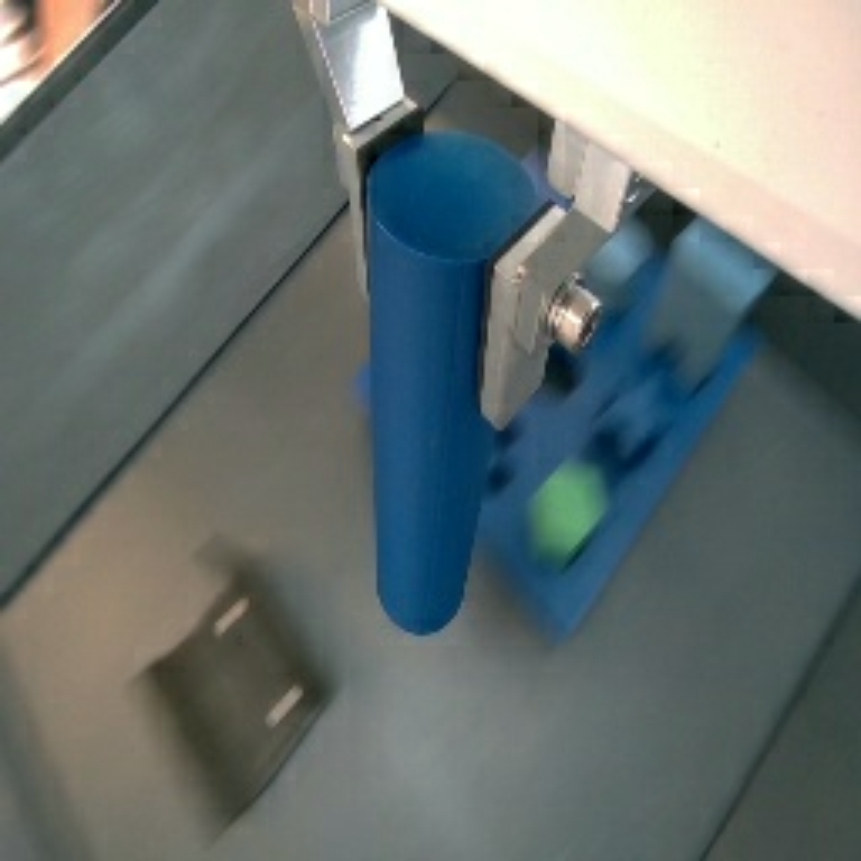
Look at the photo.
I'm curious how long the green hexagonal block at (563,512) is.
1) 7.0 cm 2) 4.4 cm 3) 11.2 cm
1
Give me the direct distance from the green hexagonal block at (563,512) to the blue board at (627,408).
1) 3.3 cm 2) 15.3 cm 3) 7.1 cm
3
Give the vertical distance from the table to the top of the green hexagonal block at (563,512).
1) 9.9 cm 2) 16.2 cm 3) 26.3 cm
1
